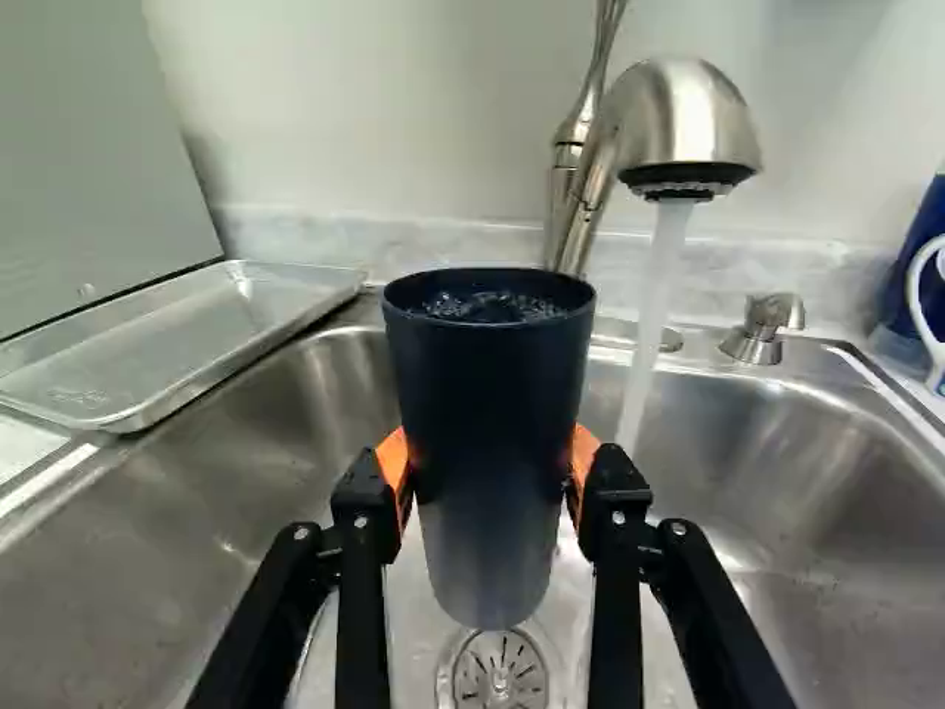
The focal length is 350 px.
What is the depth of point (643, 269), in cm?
41.8
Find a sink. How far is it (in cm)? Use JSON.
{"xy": [798, 489], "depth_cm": 32.0}
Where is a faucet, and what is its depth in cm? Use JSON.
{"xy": [687, 124], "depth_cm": 12.4}
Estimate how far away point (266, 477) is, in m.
0.34
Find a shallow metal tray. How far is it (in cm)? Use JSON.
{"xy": [179, 337], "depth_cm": 37.4}
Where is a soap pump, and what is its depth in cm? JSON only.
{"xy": [761, 330], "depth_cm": 33.1}
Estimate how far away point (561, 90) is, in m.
0.37
